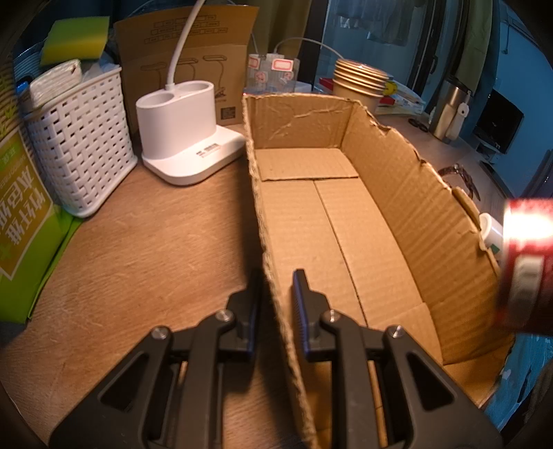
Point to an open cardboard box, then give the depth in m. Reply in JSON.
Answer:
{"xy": [397, 207], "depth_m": 0.155}

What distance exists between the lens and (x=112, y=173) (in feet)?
0.516

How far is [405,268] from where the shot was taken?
14.2 cm

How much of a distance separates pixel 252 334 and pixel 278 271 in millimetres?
66

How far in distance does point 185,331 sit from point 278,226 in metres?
0.105

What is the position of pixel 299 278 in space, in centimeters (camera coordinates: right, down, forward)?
(1.3, 2.9, 10.9)

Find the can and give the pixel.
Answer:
(527, 259)

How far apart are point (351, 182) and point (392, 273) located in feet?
0.327

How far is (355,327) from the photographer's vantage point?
6.8 cm

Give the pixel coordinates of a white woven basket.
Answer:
[80, 145]

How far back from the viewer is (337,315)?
0.251 ft

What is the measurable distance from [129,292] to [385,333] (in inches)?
5.83

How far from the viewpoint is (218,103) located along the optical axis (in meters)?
0.239

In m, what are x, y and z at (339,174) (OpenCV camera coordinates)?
(0.066, -0.049, 0.204)

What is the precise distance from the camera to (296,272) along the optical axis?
115 millimetres

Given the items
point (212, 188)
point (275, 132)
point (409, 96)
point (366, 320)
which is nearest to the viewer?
point (366, 320)

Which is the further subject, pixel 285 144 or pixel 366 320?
pixel 285 144

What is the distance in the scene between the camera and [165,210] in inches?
6.31

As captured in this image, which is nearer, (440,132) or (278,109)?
(278,109)

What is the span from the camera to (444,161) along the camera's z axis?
294 millimetres
